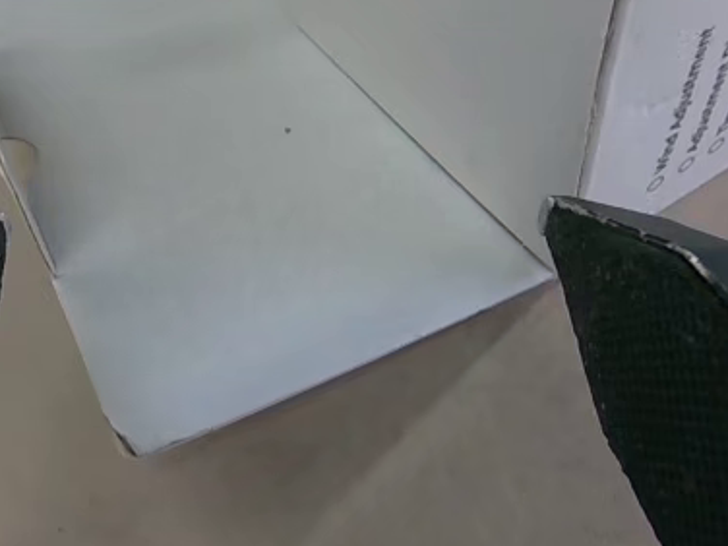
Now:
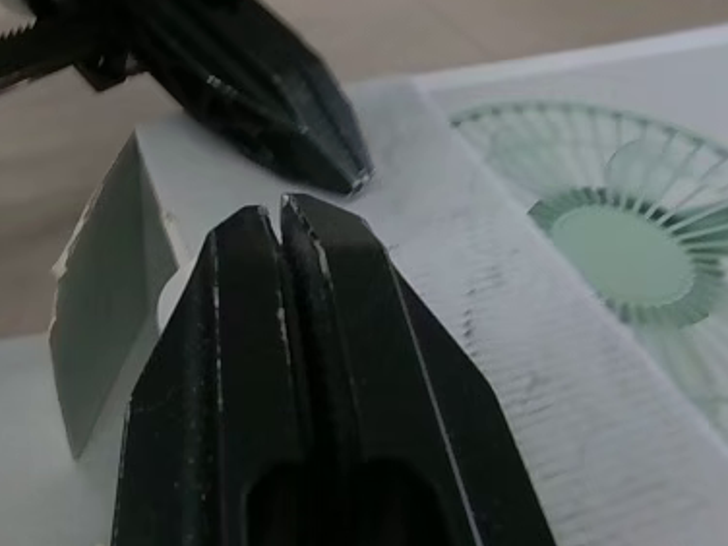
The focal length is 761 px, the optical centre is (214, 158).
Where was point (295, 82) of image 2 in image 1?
out of view
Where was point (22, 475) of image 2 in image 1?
[124, 84]
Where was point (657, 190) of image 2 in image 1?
out of view
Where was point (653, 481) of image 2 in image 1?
out of view
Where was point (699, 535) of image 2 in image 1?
out of view
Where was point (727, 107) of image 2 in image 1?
out of view
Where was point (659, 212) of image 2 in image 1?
out of view
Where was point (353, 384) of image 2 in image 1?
on the gripper
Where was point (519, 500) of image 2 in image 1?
on the gripper
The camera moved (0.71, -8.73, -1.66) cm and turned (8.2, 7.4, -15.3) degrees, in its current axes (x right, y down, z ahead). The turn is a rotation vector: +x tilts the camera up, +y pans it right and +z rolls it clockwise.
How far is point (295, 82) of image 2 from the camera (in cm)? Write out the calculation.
Same point in image 1: out of view, so can't triangulate
Depth by eye ~ 17.0 cm
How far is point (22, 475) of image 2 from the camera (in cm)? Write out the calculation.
Same point in image 1: (124, 84)
Lens distortion: small
With the camera's turn undone = (124, 84) rotated by (-8.2, -7.4, 15.3) degrees = (33, 157)
Disparity in y = 157 - 475 = -318 px
Pixels from centre = 157 - 158 = -1 px
Depth = (focal length * move down - pixels from centre * move ahead) / disparity = (761 * (-8.73) - (-1) * (-1.66)) / (-318) = (-6643.53 - 1.66) / (-318) = -6645.19 / (-318) = 20.9 cm
